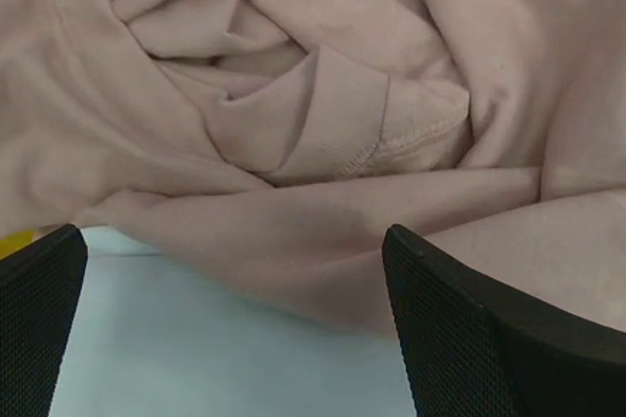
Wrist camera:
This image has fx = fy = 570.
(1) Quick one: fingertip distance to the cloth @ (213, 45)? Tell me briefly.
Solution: 6.2 centimeters in a straight line.
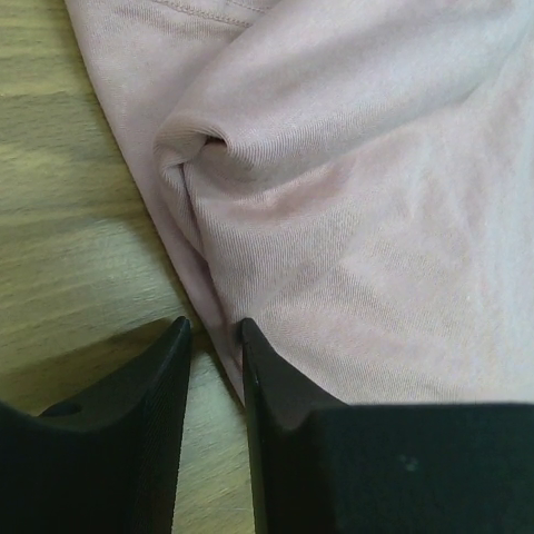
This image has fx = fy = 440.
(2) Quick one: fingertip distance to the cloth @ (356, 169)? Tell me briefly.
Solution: 7.6 centimeters in a straight line.
